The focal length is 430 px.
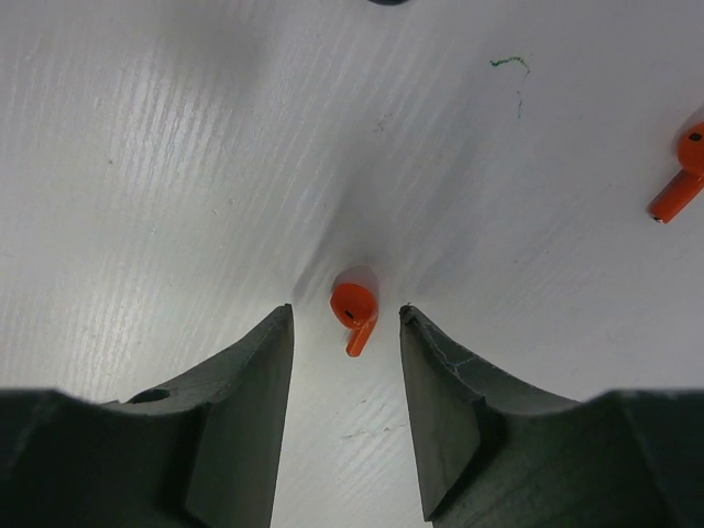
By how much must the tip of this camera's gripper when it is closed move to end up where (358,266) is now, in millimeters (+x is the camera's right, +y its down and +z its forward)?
(4, -16, -1)

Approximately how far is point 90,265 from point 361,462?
0.146 meters

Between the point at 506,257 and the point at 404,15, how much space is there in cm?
8.1

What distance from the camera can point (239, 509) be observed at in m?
0.080

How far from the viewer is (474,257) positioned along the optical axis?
146mm

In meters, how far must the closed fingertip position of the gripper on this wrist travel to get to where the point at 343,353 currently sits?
0.027

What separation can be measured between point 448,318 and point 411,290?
0.019m

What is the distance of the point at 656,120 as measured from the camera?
0.121 m

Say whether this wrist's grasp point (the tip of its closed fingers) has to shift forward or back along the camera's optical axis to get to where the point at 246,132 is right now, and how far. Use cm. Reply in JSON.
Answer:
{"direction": "back", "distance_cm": 2.4}

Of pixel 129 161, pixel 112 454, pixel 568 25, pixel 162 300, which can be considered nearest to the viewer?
pixel 112 454

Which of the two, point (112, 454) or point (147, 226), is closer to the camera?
point (112, 454)

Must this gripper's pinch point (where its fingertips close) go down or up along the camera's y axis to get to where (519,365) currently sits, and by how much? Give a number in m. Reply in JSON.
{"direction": "down", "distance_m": 0.023}

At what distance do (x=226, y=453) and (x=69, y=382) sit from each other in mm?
155

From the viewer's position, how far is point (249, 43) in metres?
0.114

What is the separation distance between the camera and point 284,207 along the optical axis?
13.8 cm

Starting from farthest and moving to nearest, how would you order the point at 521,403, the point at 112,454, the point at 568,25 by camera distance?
the point at 568,25 > the point at 521,403 > the point at 112,454

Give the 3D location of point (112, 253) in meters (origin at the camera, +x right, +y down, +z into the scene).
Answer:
(-0.083, -0.004, 0.148)

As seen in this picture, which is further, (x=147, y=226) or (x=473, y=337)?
(x=473, y=337)

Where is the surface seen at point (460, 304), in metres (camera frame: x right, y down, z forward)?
(0.039, 0.014, 0.156)

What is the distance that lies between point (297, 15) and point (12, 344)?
0.551 feet

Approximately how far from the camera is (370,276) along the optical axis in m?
0.150

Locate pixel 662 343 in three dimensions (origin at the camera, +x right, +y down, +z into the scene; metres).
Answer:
(0.119, 0.030, 0.163)

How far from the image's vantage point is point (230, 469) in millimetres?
68

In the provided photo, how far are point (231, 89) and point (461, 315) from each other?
0.352 feet

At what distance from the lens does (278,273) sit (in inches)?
5.94

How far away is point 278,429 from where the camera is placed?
0.379ft

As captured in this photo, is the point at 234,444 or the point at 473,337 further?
the point at 473,337
